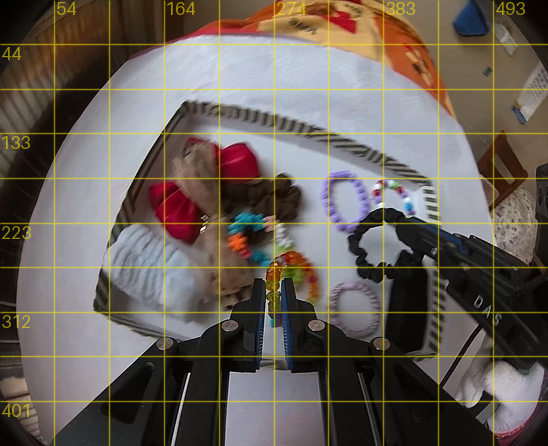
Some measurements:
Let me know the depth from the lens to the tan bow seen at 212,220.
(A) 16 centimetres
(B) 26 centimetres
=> A
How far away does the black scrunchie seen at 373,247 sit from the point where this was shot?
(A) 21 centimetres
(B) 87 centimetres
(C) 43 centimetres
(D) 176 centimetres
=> A
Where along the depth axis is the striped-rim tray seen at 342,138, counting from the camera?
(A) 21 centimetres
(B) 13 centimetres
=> A
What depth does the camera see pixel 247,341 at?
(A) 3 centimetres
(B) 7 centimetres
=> B
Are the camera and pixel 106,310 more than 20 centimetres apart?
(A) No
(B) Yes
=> A
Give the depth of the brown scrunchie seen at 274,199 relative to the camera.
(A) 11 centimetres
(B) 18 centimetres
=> B
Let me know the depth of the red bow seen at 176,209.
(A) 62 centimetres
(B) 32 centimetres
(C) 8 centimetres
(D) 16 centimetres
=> D
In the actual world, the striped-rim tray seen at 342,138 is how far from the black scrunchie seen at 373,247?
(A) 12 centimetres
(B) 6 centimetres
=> A
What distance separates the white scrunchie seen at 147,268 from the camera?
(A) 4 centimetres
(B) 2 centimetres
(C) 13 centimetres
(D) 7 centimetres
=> C
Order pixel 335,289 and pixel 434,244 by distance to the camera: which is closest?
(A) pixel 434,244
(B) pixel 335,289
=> A
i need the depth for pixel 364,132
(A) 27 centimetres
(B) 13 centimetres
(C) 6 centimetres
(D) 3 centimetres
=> A
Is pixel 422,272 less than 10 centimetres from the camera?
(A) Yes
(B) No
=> B
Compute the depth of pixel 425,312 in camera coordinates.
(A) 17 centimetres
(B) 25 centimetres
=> A
